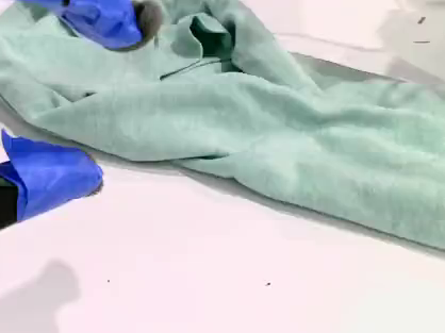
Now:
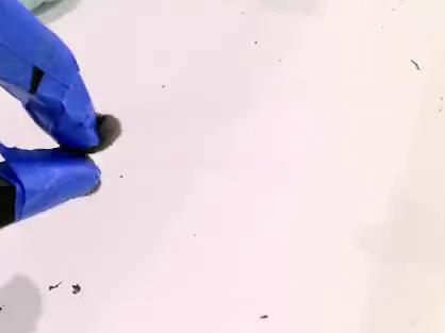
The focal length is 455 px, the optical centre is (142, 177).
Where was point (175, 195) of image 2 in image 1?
[344, 306]
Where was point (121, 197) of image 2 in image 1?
[273, 304]
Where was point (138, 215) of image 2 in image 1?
[297, 331]
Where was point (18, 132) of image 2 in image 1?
[151, 218]
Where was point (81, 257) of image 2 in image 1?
out of view
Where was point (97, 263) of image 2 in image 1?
out of view
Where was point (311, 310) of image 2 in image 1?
out of view
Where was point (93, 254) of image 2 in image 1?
out of view
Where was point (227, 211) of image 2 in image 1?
out of view
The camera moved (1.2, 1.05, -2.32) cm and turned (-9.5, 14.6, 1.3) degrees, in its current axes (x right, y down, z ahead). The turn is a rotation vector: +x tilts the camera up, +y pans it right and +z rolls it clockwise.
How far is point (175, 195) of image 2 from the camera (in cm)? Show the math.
Same point in image 1: (344, 306)
Lens distortion: too large to triangulate
Depth ≈ 19.6 cm
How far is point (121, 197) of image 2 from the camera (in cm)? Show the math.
Same point in image 1: (273, 304)
Lens distortion: too large to triangulate
Depth ≈ 19.1 cm
